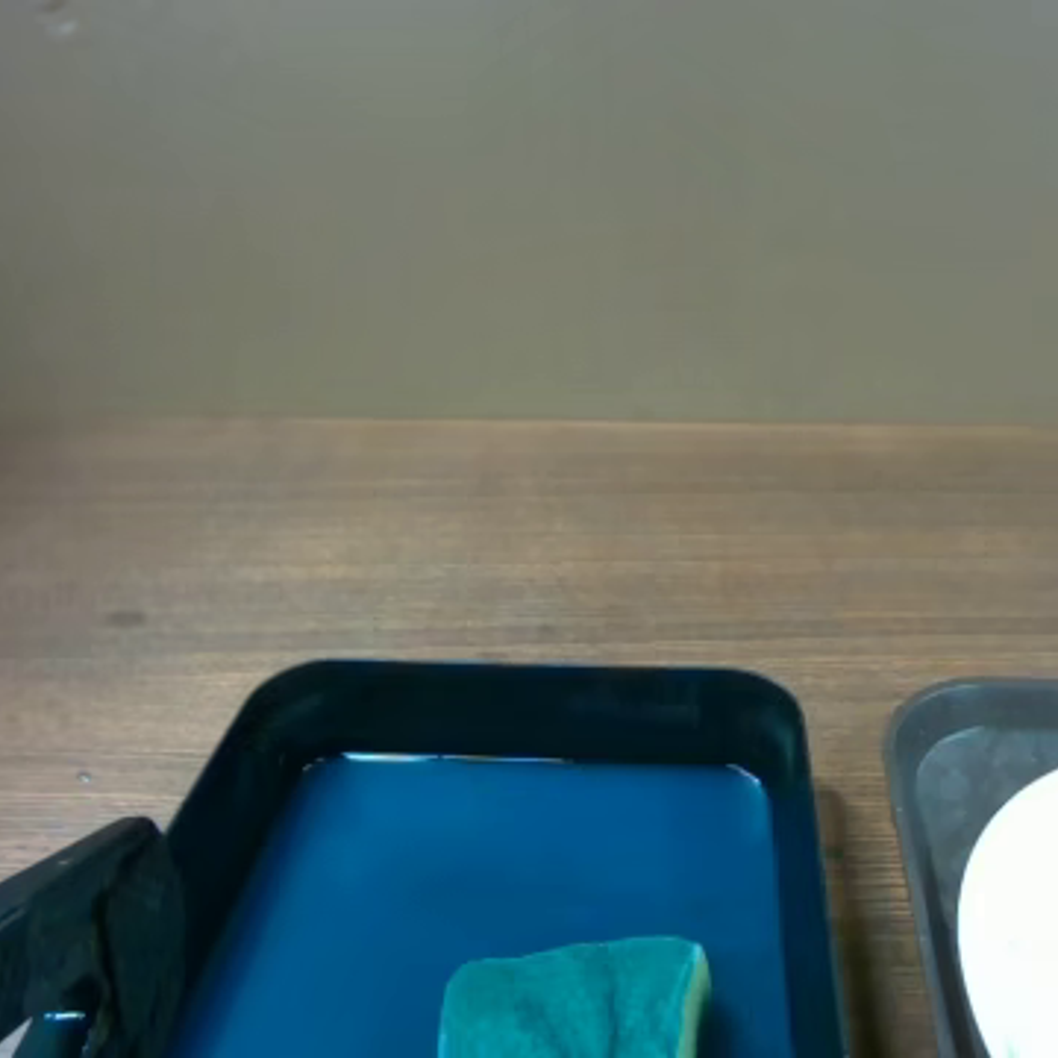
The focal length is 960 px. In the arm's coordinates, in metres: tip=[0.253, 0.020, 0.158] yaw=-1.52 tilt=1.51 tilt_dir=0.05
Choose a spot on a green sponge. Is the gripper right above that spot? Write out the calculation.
Green sponge: at (601, 1000)
Going straight down, the gripper lands: below the image
Error right in the image ≈ -0.013 m
Error up in the image ≈ 0.078 m
Image right, in the arm's axes = (cos(yaw), sin(yaw)) = (cos(-1.52), sin(-1.52)) = (0.051, -0.999)
Image up, in the arm's axes = (-sin(yaw), cos(yaw)) = (0.999, 0.051)
Move = error right · image right + error up · image up = -0.013 · (0.051, -0.999) + 0.078 · (0.999, 0.051) = (0.077, 0.017) m
Target = tip + move = (0.253, 0.020) + (0.077, 0.017) = (0.330, 0.037) m
Distance to move = √(0.077² + 0.017²) = 0.079 m
Lined up (within 0.02 m)? 0.079 ≥ 0.02, so no
